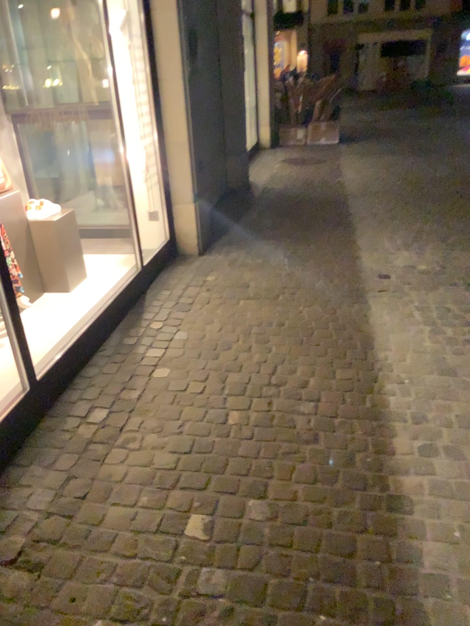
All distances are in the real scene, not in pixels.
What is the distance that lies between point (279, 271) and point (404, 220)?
165 centimetres

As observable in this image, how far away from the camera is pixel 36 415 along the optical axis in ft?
7.38

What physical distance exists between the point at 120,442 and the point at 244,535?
70 cm

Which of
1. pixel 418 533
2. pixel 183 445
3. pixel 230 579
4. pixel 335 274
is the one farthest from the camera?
pixel 335 274

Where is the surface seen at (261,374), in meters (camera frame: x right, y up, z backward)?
(0.14, -0.34, -2.57)

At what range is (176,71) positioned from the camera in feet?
12.2

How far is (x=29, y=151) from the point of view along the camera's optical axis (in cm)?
440

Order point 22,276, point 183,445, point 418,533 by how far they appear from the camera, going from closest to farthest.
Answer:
point 418,533, point 183,445, point 22,276

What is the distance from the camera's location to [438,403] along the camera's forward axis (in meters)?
2.30

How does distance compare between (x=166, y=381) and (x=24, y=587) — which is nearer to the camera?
(x=24, y=587)

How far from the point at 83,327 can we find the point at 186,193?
5.27ft

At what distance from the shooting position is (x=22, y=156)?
14.3ft

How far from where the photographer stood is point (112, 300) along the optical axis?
3.21 meters

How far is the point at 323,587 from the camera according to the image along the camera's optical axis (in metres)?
1.50

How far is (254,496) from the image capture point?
1840 mm

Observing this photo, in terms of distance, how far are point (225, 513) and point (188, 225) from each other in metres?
2.76

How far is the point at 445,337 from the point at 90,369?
6.22 ft

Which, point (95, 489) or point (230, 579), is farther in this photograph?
point (95, 489)

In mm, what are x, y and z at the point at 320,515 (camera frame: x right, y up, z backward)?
(292, -708, -1746)

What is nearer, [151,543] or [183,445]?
[151,543]

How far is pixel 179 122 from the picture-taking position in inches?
152

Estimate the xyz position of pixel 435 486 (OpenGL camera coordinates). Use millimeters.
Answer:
(719, -644, -1846)

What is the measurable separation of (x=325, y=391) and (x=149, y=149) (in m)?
2.57
